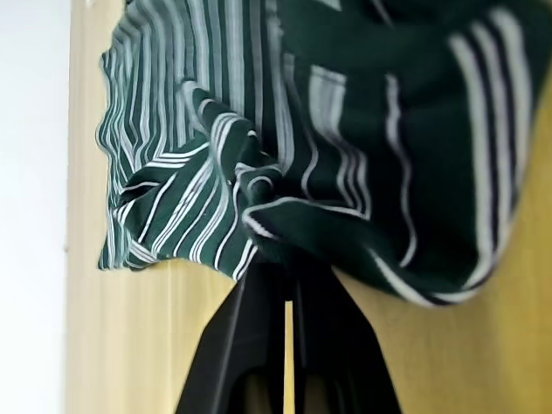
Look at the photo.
is the point at (145, 56) nearer to camera compared to the point at (518, 164)
Yes or no?
=> No.
is the point at (192, 200) nearer to camera compared to the point at (429, 83)
Yes or no?
=> No.
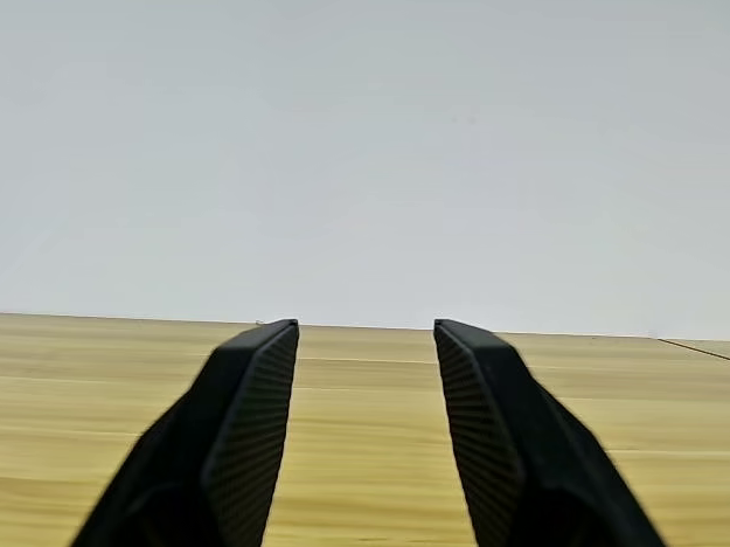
is the point at (395, 71) nearer to camera compared to the point at (103, 430)
Yes or no?
=> No.
is the point at (472, 206) nearer to camera compared to the point at (661, 528)
Yes or no?
=> No.
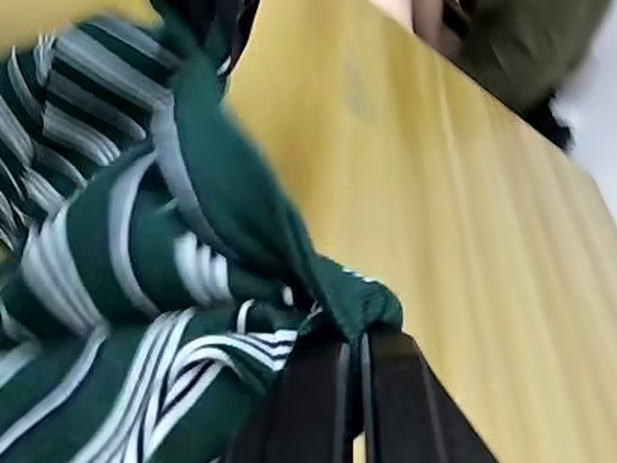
is the point at (110, 223) nearer to camera compared to the point at (353, 331)
Yes or no?
=> No.
